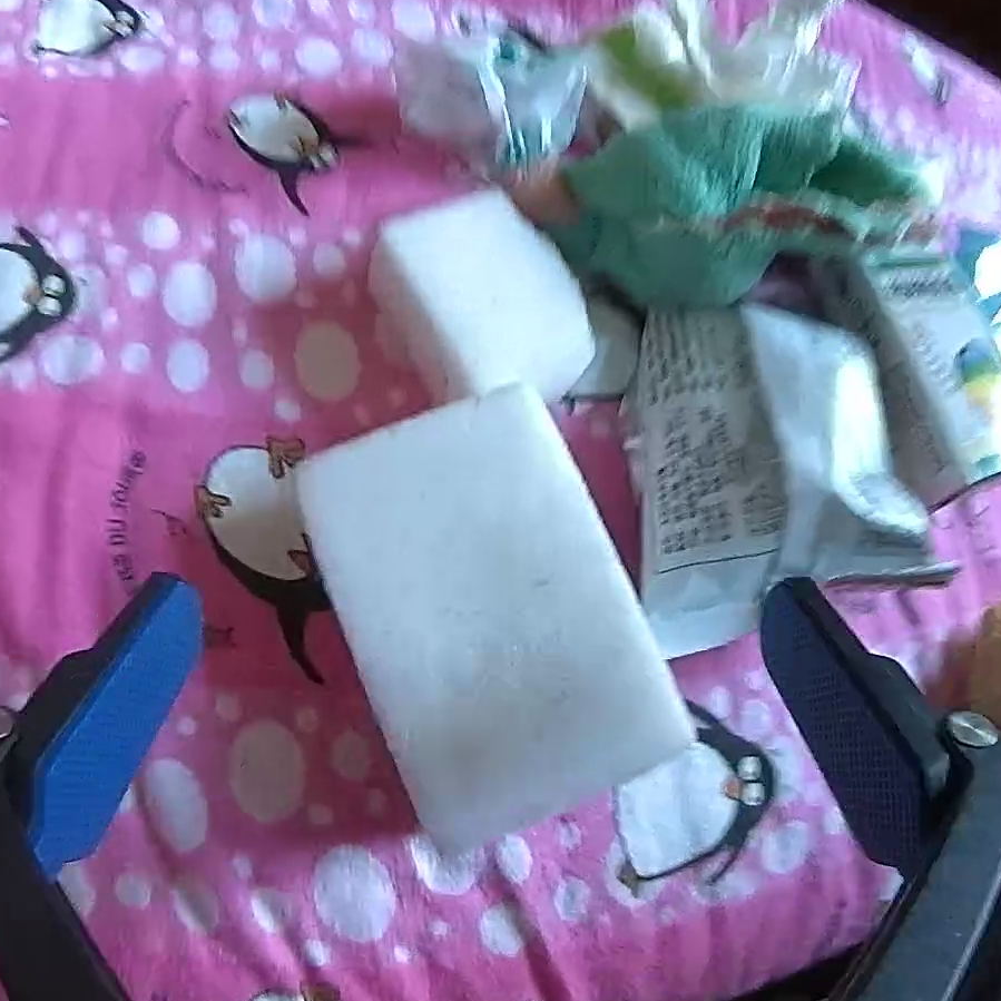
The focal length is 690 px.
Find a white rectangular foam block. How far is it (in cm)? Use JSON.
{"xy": [518, 680], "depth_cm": 12.4}
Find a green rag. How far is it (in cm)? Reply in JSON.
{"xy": [671, 197], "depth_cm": 18.4}
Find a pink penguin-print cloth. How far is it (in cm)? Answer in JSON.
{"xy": [3, 313], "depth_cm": 16.7}
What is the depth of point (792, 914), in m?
0.140
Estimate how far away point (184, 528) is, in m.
0.156
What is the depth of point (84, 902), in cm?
10.6
